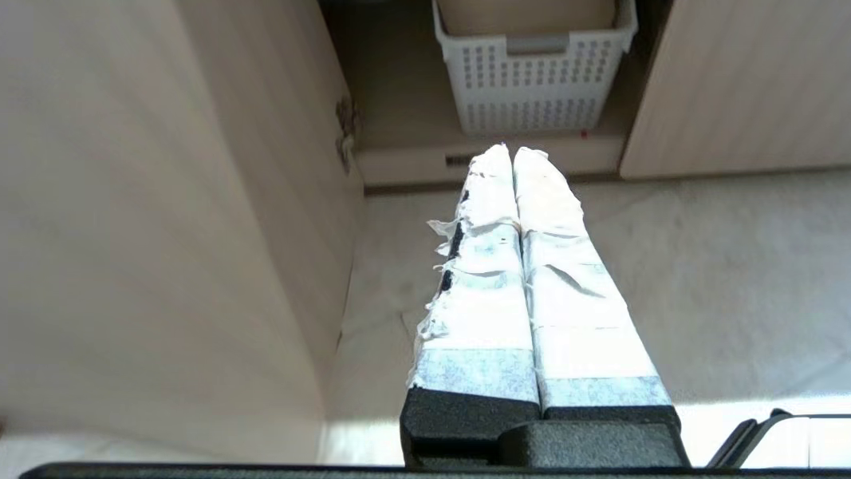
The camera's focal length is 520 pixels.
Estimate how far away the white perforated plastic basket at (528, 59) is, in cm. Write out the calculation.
True size ≈ 24.3 cm
Opposite edges: (446, 71), (628, 46)
Size in the image = √((628 − 446)² + (71 − 46)²) = 184 px
Distance from the camera = focal length × true size / size in the image = 520 × 24.3 / 184 = 68.7 cm
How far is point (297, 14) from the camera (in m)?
0.567
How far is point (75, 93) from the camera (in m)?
0.283
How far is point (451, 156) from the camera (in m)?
0.777
